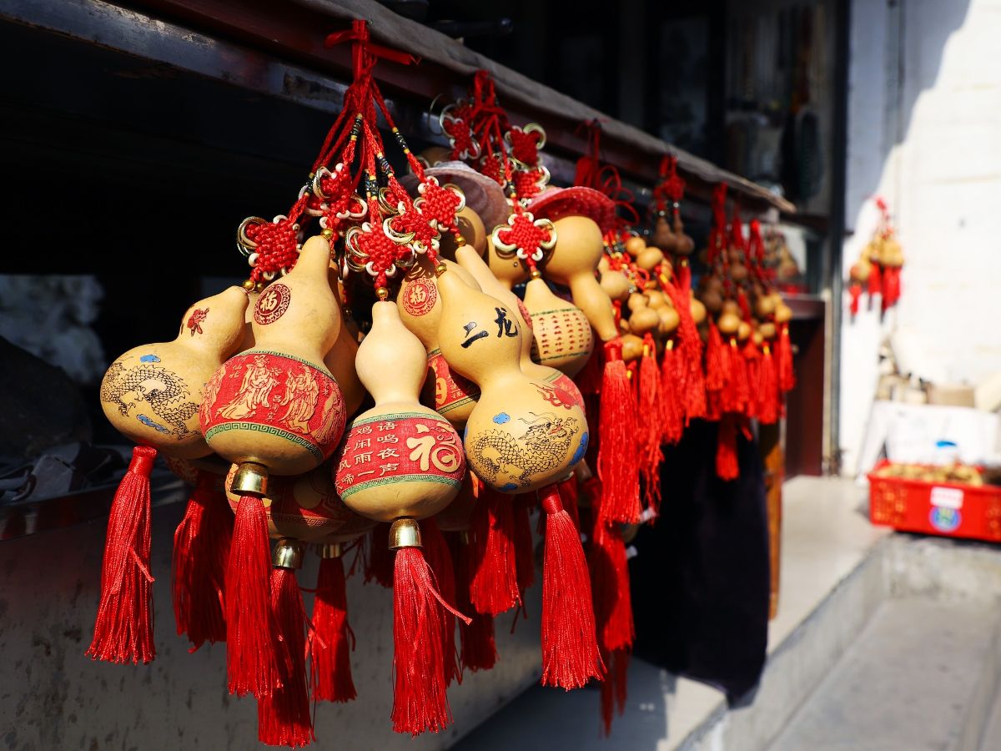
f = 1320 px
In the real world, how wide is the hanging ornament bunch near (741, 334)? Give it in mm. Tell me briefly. My estimate is 87 millimeters.
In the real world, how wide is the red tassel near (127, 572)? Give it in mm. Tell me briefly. My estimate is 28 millimeters.
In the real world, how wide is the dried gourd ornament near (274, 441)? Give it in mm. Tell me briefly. My estimate is 67 millimeters.
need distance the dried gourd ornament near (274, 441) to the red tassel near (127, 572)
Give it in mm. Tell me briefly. I'd say 120 millimeters.
